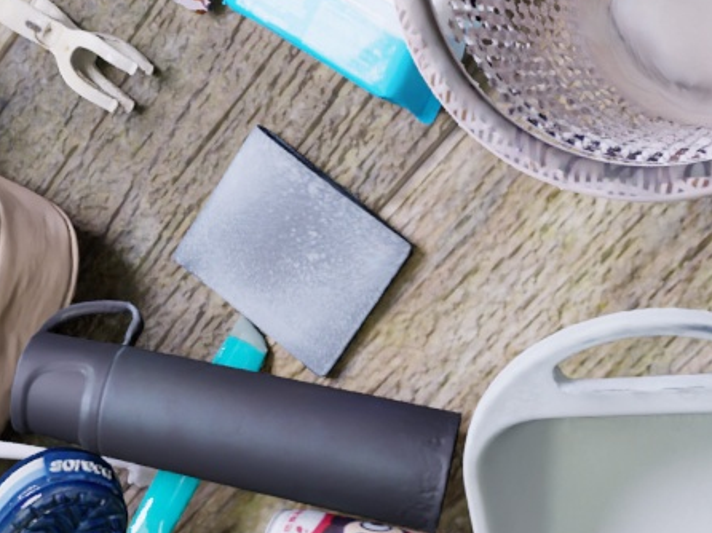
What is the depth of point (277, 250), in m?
0.83
